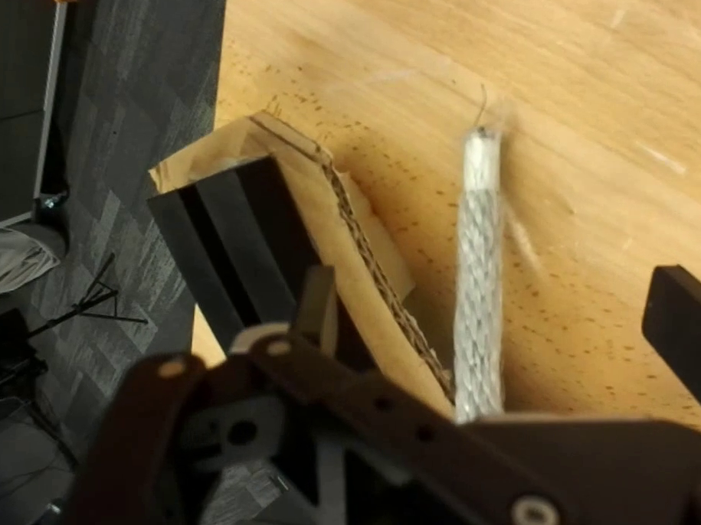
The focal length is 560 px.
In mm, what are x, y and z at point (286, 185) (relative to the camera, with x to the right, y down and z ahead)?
(-23, -28, 211)

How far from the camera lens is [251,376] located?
11.3cm

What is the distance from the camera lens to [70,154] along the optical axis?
6.787 feet

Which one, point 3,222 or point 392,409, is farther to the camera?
point 3,222

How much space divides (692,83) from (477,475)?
0.152m

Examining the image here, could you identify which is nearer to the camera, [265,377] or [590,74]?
[265,377]

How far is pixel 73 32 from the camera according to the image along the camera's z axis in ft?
5.777

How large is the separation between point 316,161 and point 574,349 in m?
0.129

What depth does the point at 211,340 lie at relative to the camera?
0.400 meters

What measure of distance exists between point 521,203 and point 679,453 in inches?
5.72

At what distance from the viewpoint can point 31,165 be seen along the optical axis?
2099 mm

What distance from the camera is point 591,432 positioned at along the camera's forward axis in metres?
0.089

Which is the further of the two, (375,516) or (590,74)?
(590,74)

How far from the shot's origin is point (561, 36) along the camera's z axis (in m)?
0.184

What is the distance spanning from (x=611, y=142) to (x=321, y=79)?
13.3cm

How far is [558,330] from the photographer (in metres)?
0.227

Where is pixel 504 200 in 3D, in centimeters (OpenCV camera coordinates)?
(6.2, -2.5, 22.1)

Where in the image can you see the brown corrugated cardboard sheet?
(322,211)
